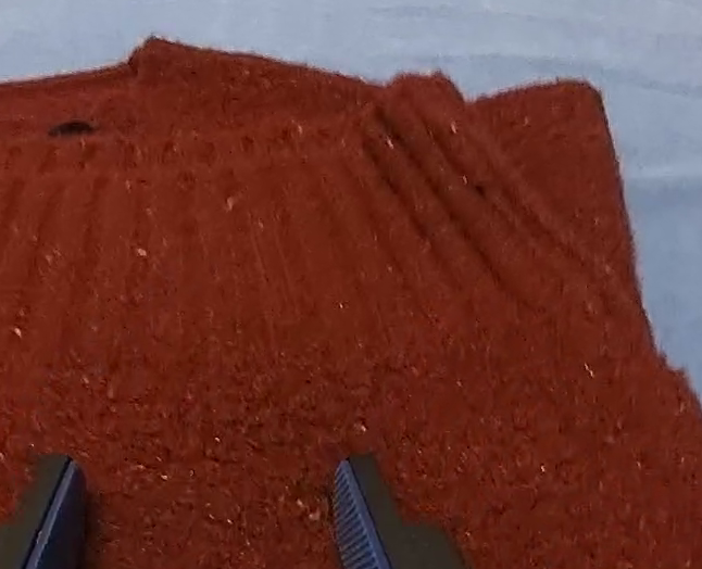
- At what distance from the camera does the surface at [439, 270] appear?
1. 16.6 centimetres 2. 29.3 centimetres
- 1
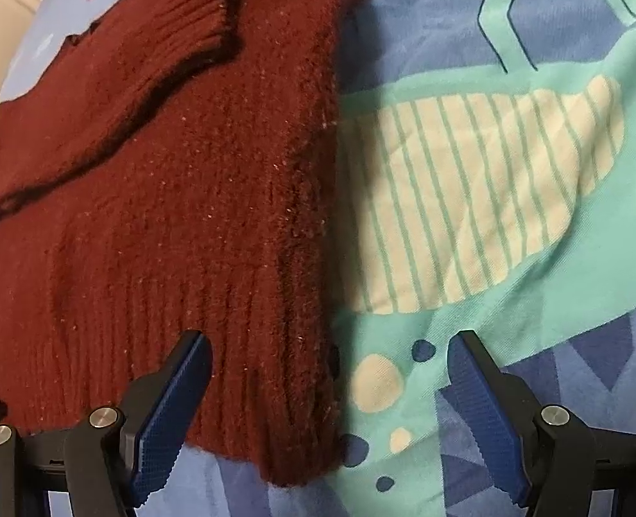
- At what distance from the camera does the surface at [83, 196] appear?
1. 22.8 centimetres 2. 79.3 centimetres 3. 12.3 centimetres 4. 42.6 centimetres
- 1
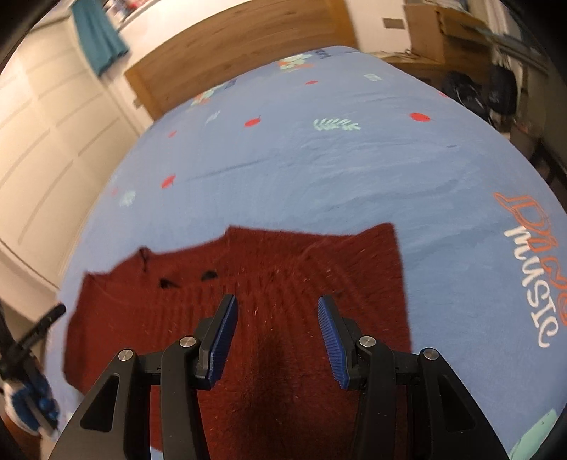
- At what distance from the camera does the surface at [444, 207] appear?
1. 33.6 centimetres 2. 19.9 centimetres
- 2
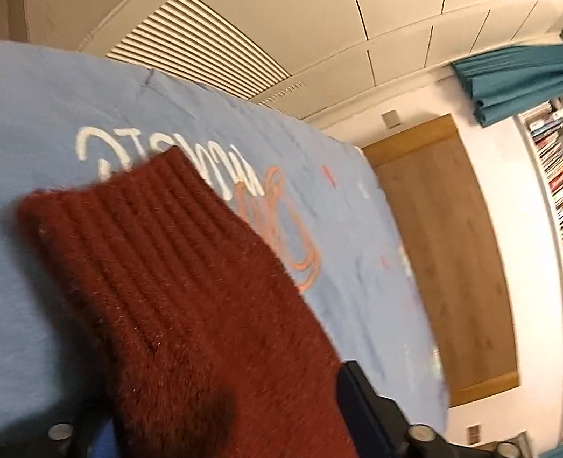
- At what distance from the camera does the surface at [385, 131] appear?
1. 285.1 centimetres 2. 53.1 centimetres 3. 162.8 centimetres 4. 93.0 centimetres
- 3
